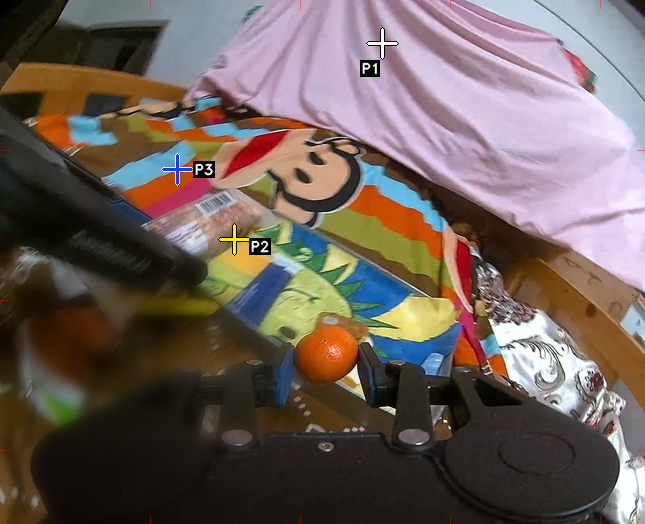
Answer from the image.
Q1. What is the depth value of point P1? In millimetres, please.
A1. About 699 millimeters.

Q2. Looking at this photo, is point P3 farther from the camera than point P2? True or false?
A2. True.

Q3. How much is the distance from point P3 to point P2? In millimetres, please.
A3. About 364 millimeters.

